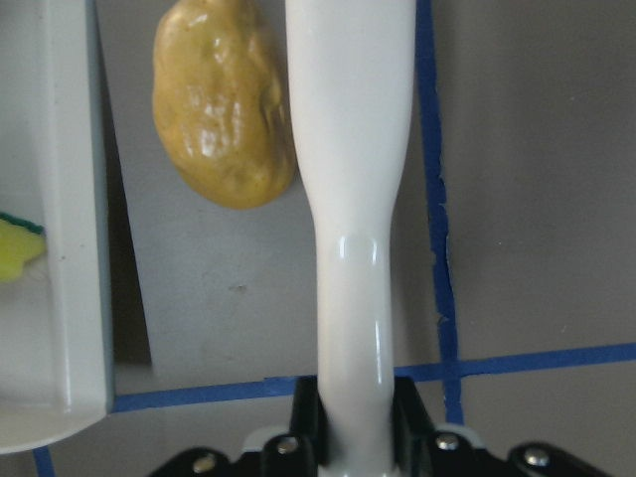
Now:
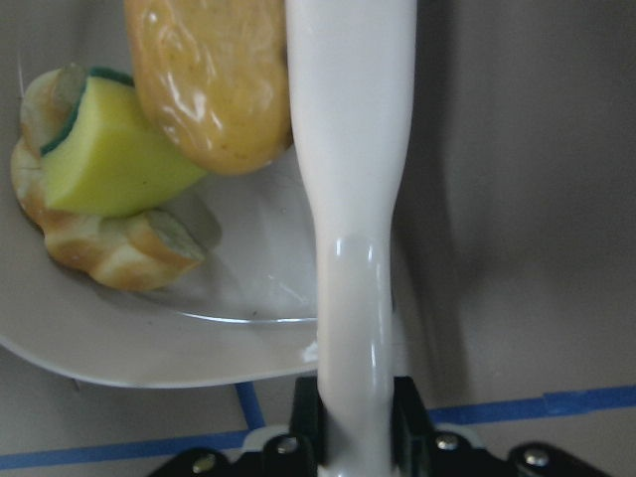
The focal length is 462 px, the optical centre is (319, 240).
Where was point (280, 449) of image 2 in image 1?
on the gripper
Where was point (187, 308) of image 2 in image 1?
out of view
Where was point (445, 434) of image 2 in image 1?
on the gripper
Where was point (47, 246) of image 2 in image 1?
out of view
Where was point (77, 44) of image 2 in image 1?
out of view
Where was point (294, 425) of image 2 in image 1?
on the gripper
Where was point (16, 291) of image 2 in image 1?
out of view
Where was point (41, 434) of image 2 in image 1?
out of view
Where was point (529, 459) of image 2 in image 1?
on the gripper
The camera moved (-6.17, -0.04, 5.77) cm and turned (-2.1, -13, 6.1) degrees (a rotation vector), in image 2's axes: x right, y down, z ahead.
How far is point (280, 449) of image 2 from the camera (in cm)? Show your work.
In image 1: it moves with the camera, so can't triangulate
Depth by eye ~ 11.1 cm
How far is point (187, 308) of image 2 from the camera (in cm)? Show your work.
In image 1: out of view, so can't triangulate
Depth by eye ~ 20.7 cm
